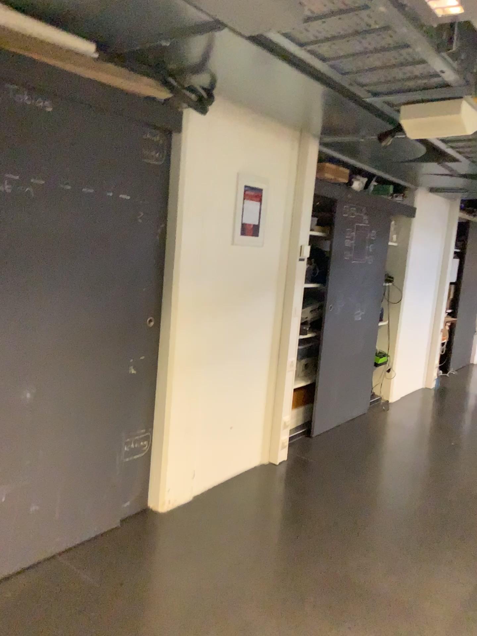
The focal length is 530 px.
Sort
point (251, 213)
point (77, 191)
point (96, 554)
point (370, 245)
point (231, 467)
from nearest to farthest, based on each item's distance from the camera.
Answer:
point (77, 191), point (96, 554), point (251, 213), point (231, 467), point (370, 245)

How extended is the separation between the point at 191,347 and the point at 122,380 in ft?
1.49

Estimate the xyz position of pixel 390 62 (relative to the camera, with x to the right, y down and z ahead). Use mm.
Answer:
(495, -835, 1738)

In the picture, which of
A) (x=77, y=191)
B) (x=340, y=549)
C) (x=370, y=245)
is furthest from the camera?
(x=370, y=245)

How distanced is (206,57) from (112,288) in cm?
108

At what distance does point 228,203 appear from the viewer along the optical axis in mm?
3004

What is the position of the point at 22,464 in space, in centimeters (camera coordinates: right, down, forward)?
(-92, 63, 224)

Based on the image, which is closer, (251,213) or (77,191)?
(77,191)

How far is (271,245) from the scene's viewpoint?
3396 mm

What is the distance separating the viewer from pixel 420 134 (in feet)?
7.54

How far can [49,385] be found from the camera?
2.29m

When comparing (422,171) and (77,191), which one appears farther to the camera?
(422,171)

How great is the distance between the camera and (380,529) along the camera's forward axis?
115 inches

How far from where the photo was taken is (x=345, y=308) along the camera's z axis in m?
4.43

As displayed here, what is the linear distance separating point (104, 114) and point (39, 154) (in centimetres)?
37

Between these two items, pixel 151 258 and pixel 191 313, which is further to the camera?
pixel 191 313

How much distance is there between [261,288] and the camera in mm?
3385

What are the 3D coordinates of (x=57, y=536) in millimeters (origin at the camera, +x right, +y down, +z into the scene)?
(-837, 1012, 2428)

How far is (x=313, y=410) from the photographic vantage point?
14.1 ft

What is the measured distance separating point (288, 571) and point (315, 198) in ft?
8.65

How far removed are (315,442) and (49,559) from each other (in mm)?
2312

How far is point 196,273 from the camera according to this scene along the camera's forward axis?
286cm

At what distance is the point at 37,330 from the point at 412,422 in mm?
3833
